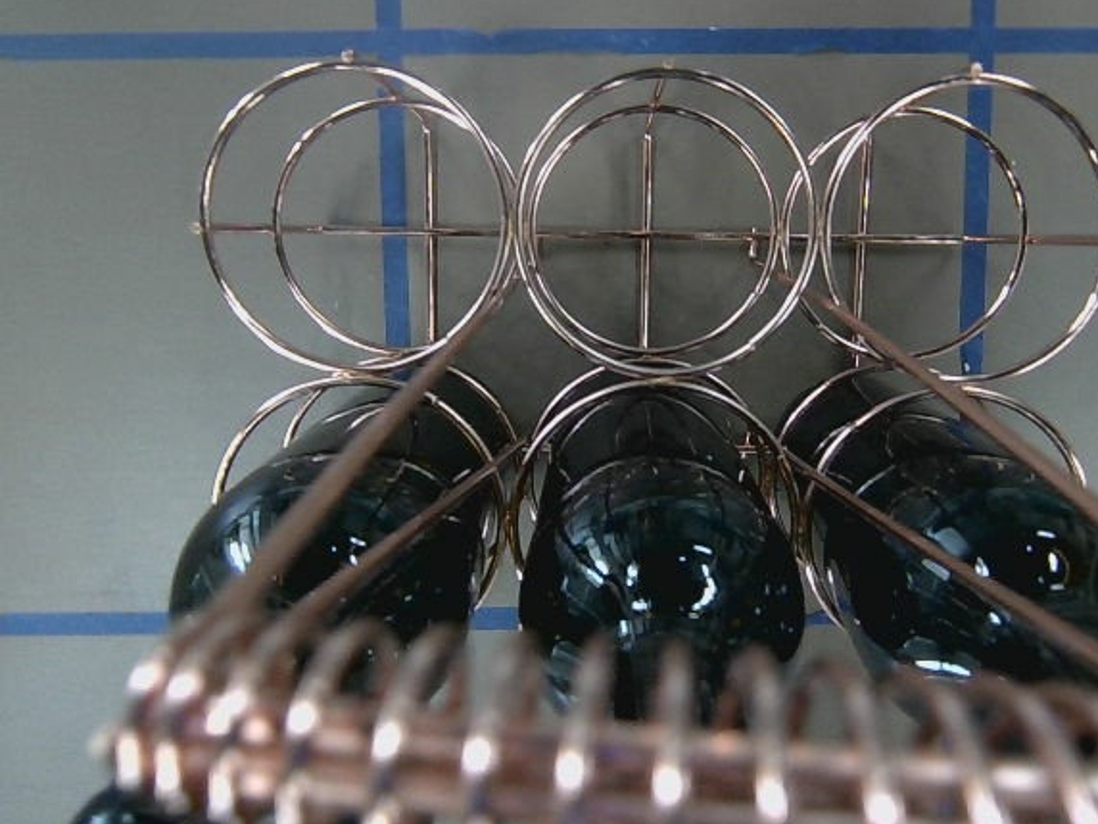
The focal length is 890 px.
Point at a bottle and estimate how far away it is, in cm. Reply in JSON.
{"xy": [659, 546], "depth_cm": 20.5}
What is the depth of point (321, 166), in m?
0.356
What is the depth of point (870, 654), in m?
0.241
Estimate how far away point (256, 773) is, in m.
0.127
